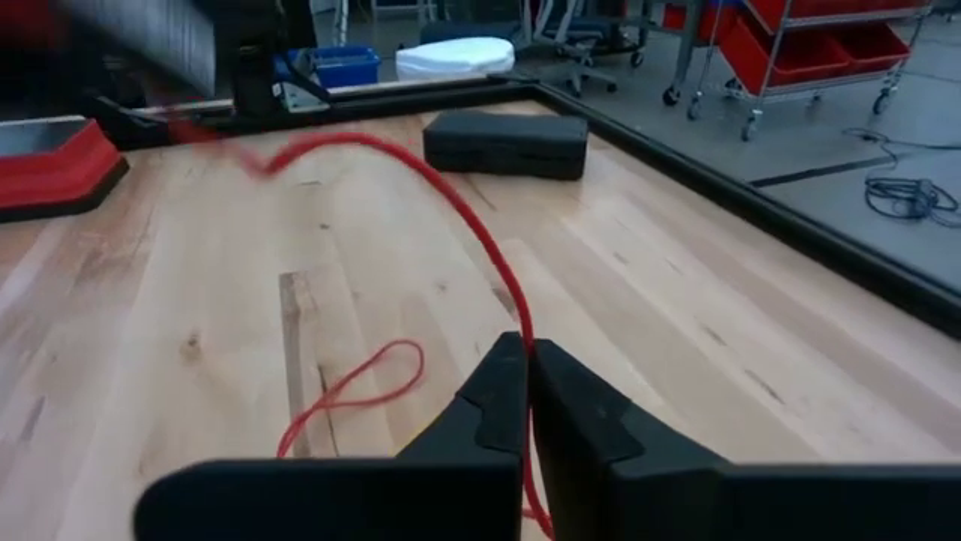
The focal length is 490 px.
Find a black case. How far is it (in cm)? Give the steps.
Location: (475, 142)
Edge pixels: (423, 137), (586, 149)
Apparent span = sqrt((586 - 423)**2 + (149 - 137)**2) = 163 px
Actual span ~ 15.6 cm
Distance from the camera = focal length * actual span / apparent span = 490 * 15.6 / 163 = 46.9 cm
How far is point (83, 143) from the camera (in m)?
0.44
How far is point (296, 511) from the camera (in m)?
0.04
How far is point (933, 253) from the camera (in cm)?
172.1
